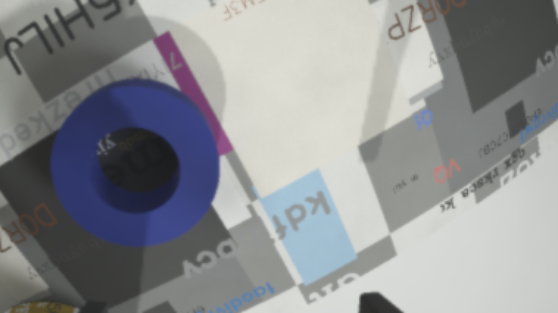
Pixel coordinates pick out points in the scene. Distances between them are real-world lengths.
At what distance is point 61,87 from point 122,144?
0.032m

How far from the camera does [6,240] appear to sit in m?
0.153

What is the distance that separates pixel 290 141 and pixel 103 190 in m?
0.075

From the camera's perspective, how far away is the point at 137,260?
17.0 centimetres

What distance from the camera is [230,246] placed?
0.178 meters

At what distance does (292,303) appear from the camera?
19.7 cm

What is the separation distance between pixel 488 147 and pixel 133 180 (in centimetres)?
16.6

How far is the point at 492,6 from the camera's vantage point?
0.173m

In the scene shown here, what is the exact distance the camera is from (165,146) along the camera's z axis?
15.7cm

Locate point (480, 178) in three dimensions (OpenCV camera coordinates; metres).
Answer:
(0.103, 0.011, 0.201)

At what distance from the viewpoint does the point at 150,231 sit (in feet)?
0.482

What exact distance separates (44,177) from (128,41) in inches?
2.50

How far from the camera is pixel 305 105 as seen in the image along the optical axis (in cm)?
16.6

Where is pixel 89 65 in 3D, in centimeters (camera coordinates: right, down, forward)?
(-6.8, -3.3, 14.1)

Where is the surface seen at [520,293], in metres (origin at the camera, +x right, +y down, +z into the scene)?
(0.164, 0.090, 0.244)

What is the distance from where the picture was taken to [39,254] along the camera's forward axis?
159 millimetres
